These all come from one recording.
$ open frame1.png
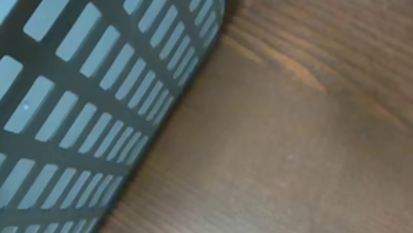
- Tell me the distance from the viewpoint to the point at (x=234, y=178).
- 15.2 inches.
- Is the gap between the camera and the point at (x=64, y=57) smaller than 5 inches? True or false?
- False
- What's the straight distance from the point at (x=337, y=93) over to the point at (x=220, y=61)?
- Roughly 4.3 inches.
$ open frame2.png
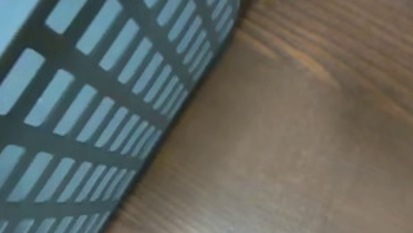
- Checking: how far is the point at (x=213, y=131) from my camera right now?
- 15.7 inches from the camera.
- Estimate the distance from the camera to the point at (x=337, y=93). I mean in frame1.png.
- Close to 15.1 inches.
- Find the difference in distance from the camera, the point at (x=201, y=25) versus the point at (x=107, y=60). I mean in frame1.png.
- Estimated 4.1 inches.
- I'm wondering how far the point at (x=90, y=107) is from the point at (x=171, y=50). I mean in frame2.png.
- ~2.8 inches
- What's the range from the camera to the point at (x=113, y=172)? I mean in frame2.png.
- Roughly 12.4 inches.
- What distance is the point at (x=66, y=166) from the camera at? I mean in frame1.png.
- Its depth is about 10.2 inches.
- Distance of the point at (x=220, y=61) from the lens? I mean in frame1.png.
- 16.2 inches from the camera.
